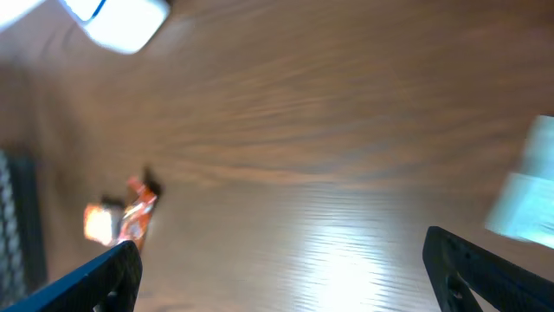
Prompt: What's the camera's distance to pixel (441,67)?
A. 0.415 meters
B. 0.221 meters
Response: B

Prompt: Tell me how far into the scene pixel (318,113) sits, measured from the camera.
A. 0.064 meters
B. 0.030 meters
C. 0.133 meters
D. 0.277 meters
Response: D

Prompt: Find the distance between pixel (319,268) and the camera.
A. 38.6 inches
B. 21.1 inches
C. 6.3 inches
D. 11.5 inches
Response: D

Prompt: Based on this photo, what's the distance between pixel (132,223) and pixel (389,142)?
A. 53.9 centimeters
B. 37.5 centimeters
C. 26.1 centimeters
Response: B

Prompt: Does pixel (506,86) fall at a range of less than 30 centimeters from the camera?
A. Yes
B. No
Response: A

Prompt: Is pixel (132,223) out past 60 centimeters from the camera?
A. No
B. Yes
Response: A

